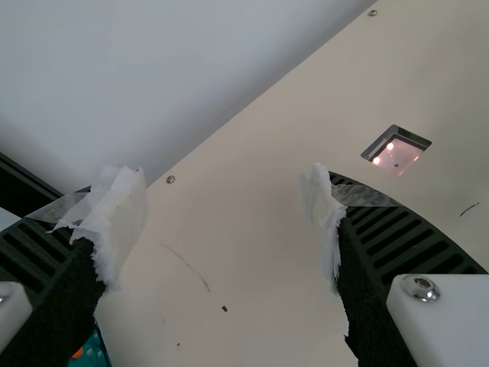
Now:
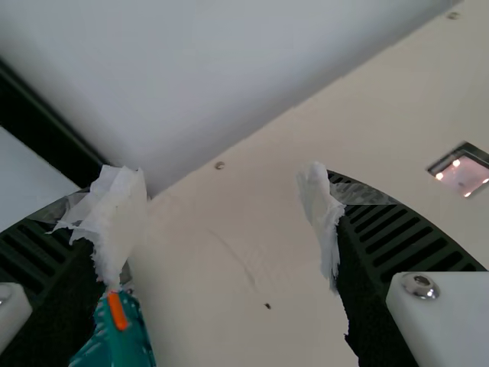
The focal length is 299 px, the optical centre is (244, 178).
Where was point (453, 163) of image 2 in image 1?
[387, 146]
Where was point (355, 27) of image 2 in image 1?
[287, 32]
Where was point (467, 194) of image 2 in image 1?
[401, 173]
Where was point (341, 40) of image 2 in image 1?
[275, 46]
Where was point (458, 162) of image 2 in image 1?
[392, 145]
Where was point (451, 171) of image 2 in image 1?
[388, 155]
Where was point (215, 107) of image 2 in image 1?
[160, 124]
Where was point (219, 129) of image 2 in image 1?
[169, 145]
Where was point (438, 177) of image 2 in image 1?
[375, 162]
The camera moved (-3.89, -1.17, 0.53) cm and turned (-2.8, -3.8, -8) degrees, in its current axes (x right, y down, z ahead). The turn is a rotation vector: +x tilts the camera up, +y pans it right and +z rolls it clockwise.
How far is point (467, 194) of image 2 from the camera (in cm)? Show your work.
Same point in image 1: (401, 173)
Lens distortion: small
Corrected for the turn = (401, 173) rotated by (2.8, 3.8, 8) degrees = (427, 182)
Shift in x = 427 − 467 = -40 px
Pixels from centre = 427 − 244 = 183 px
Depth = (focal length × move right − pixels from centre × move ahead) ÷ shift = (299 × (-3.89) − 183 × 0.53) ÷ (-40) = (-1163.11 − 96.99) ÷ (-40) = -1260.1 ÷ (-40) = 31.5 cm
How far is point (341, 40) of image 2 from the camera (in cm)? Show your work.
Same point in image 1: (275, 46)
Lens distortion: small
Corrected for the turn = (275, 46) rotated by (2.8, 3.8, 8) degrees = (316, 34)
Shift in x = 316 − 341 = -25 px
Pixels from centre = 316 − 244 = 72 px
Depth = (focal length × move right − pixels from centre × move ahead) ÷ shift = (299 × (-3.89) − 72 × 0.53) ÷ (-25) = (-1163.11 − 38.16) ÷ (-25) = -1201.27 ÷ (-25) = 48.1 cm
